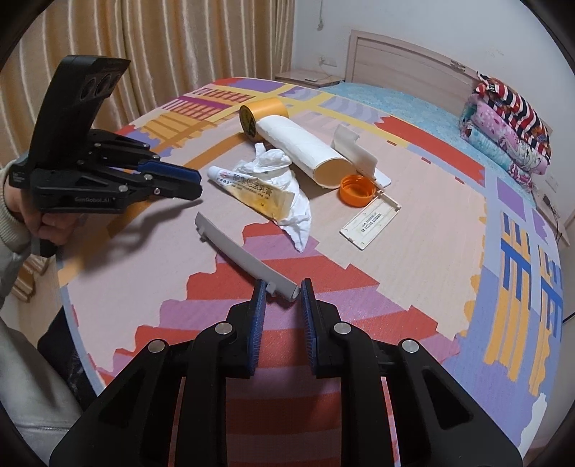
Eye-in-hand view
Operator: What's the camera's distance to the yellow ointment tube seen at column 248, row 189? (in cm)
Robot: 17.9
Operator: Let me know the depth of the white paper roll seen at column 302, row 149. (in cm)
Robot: 17.3
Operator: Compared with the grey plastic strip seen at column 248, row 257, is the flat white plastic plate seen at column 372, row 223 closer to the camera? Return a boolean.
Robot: false
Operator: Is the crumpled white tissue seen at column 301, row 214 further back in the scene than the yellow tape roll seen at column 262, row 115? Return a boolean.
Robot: false
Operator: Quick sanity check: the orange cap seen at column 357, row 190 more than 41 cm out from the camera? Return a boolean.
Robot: false
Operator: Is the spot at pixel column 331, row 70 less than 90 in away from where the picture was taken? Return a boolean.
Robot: true
